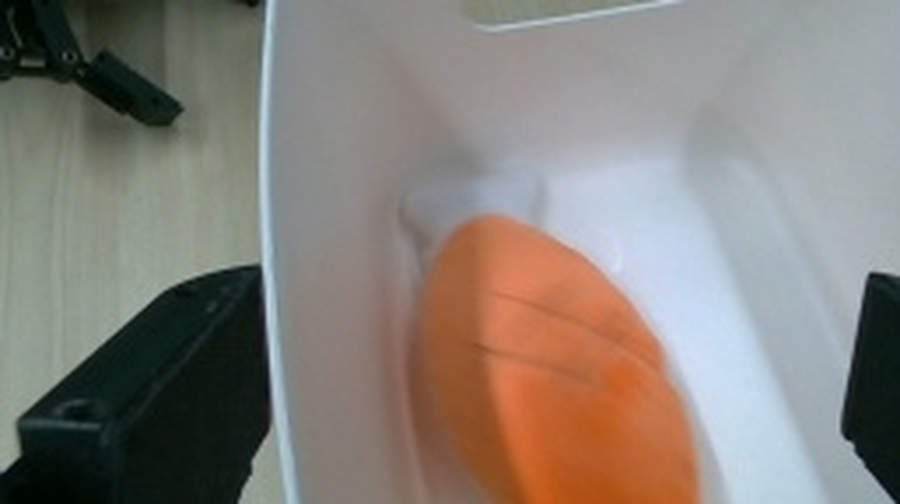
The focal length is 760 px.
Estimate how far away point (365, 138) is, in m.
0.26
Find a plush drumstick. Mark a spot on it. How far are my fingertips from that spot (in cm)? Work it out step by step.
Where the fingertips would meet: at (542, 295), depth: about 11.2 cm
Plush drumstick: at (558, 404), depth: about 23.3 cm
Ahead = object depth - fingertip depth = 23.3 - 11.2 = 12.1 cm
Right of the fingertips: about 1.5 cm
Down from the fingertips: about 4.0 cm
Straight-line distance = sqrt(ahead^2 + right^2 + down^2) = sqrt(12.1^2 + 1.5^2 + 4.0^2) = 12.8 cm
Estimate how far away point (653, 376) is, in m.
0.25
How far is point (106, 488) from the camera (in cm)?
6.2
